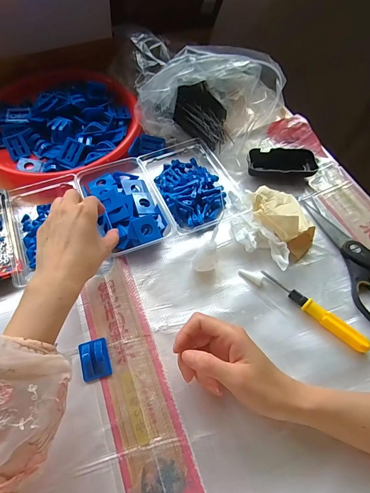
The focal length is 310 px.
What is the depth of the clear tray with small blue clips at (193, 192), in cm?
49.6
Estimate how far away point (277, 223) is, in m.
0.410
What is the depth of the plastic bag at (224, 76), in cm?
53.1
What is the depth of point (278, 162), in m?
0.494
